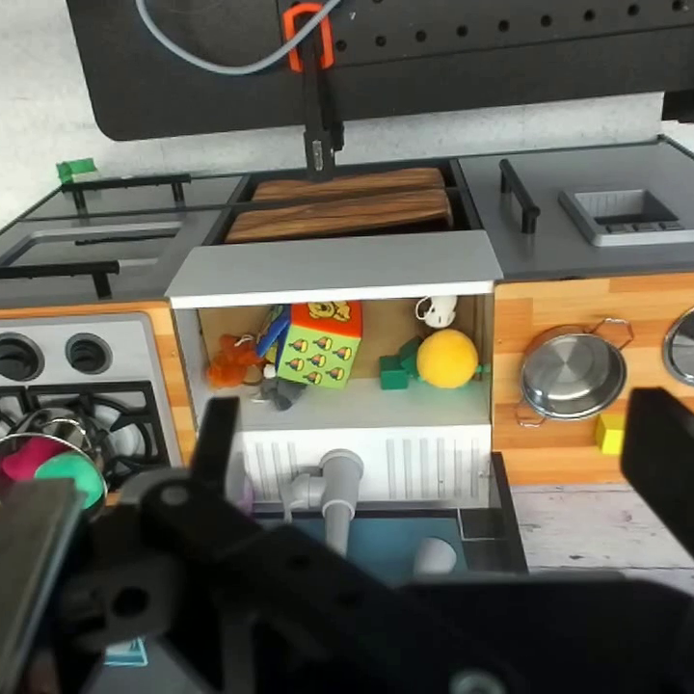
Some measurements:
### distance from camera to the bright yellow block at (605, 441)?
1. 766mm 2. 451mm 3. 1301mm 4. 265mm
1

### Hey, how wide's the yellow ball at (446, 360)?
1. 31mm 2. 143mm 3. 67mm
3

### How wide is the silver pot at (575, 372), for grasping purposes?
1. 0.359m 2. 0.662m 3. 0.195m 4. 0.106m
4

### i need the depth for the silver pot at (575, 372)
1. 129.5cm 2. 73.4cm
2

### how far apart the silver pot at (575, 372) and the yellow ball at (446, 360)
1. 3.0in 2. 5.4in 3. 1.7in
2

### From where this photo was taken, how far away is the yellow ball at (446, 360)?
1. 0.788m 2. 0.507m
1

